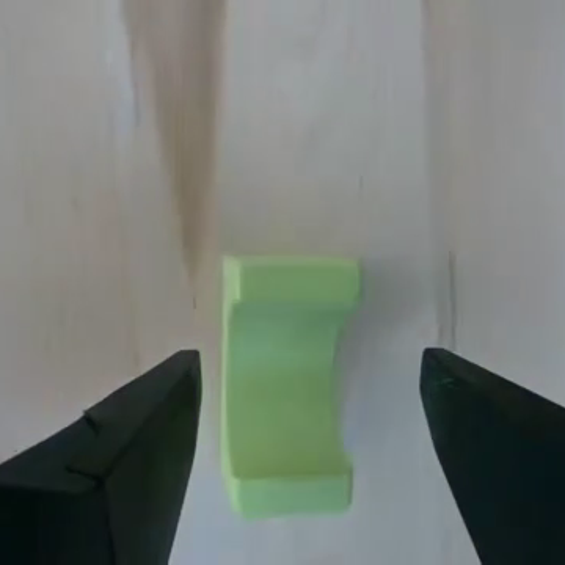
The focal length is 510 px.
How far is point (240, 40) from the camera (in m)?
0.137
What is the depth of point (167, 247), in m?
0.140
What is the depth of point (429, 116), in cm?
14.8
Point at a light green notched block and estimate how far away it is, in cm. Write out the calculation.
Position in the image: (287, 382)
Edges: (288, 514), (292, 257)
Size in the image = sqrt((292 - 288)^2 + (514 - 257)^2) = 257 px
Real size ≈ 6.5 cm
Distance from the camera = focal length * real size / size in the image = 510 * 6.5 / 257 = 12.9 cm
